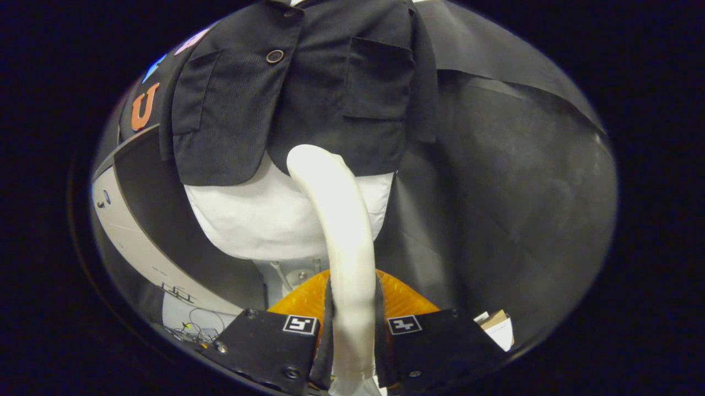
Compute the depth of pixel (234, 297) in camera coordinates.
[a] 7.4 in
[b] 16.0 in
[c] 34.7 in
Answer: [b]
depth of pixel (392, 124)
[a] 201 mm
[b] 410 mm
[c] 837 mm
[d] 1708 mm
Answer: [a]
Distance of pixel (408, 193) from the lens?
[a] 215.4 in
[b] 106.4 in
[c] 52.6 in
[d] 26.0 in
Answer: [d]
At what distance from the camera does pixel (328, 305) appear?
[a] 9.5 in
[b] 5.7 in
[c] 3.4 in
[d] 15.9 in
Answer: [c]
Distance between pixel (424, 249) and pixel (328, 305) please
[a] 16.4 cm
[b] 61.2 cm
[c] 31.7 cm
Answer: [b]
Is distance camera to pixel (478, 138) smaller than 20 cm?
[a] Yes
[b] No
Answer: [b]
